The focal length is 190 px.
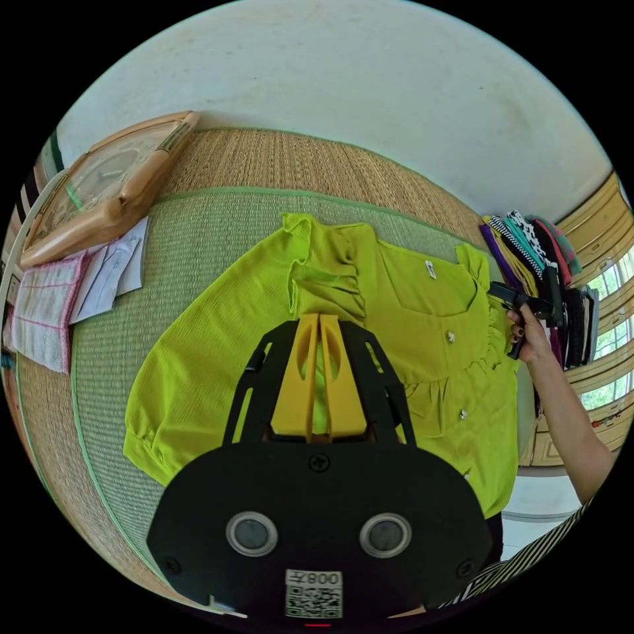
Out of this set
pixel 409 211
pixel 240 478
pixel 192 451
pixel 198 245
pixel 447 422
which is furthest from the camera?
pixel 409 211

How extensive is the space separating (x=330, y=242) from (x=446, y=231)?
35.8 cm

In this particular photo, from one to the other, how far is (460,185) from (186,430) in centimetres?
93.3

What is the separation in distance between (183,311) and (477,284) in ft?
1.59

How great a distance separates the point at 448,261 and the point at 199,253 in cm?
42.8

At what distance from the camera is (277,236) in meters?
0.19

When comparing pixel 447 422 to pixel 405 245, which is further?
pixel 405 245

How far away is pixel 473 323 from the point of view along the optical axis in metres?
0.28

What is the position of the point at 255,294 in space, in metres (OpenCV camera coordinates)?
(-0.061, -0.027, 0.172)

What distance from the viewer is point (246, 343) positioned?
6.25 inches

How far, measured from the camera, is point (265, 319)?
0.17 meters

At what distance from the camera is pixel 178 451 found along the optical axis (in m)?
0.11

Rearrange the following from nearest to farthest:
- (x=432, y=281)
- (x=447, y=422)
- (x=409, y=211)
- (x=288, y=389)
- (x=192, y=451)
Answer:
(x=288, y=389)
(x=192, y=451)
(x=447, y=422)
(x=432, y=281)
(x=409, y=211)

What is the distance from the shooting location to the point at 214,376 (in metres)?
0.14

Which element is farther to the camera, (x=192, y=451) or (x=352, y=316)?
(x=352, y=316)

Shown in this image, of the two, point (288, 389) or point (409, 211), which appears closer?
point (288, 389)

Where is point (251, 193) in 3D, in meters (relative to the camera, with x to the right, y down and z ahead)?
(-0.093, -0.179, 0.212)

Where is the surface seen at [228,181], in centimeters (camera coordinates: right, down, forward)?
(-13.3, -20.7, 20.7)

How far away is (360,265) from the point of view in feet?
0.70

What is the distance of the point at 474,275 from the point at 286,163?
0.43 m

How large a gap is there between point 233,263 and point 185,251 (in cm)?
6.1

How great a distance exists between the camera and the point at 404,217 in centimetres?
30.1

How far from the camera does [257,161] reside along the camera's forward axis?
0.23 meters
